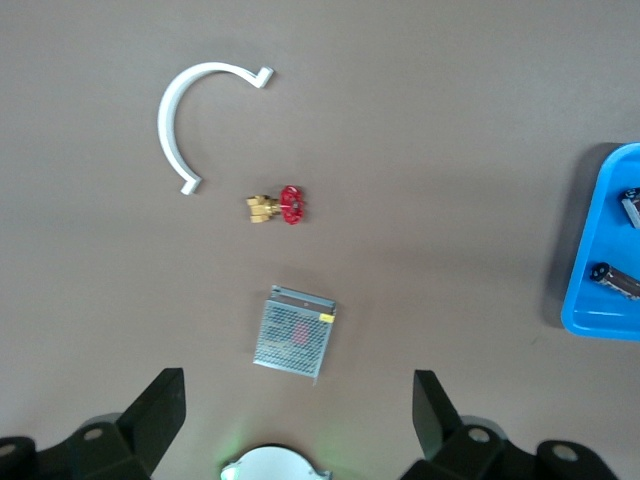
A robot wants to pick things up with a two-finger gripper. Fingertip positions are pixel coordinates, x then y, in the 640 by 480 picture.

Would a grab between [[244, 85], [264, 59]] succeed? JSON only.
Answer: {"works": true}

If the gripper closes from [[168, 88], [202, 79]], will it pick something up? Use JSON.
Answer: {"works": false, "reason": "finger_hits_object"}

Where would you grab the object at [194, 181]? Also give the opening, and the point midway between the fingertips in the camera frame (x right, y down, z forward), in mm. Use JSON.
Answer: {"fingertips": [[166, 84], [187, 100]], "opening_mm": 32, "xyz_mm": [-191, -198, 504]}

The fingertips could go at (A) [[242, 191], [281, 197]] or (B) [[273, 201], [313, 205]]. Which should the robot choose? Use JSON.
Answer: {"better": "B", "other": "finger_hits_object"}

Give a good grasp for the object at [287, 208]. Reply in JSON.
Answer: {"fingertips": [[277, 204], [308, 203]]}

